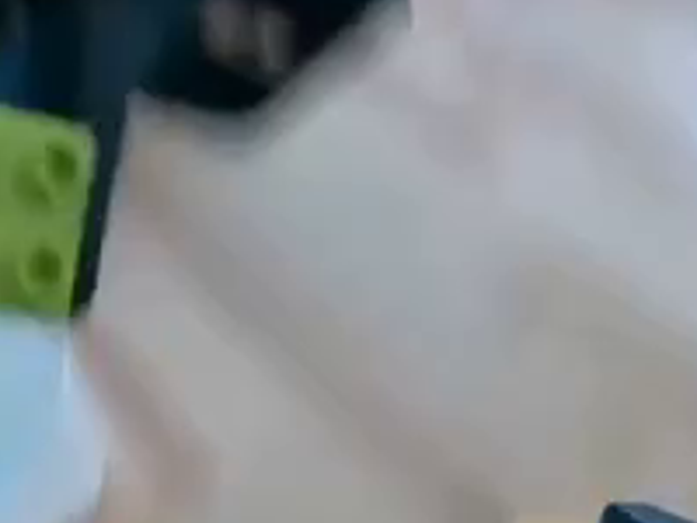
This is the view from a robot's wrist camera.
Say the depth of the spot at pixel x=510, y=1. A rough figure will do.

It's about 69 centimeters away.

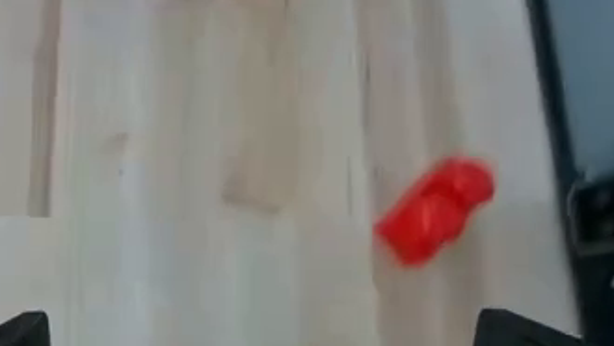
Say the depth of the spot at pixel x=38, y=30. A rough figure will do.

It's about 31 centimeters away.

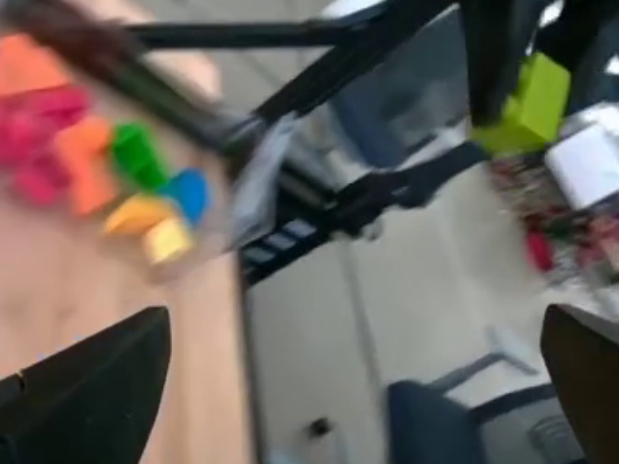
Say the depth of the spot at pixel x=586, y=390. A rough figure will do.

It's about 9 centimeters away.

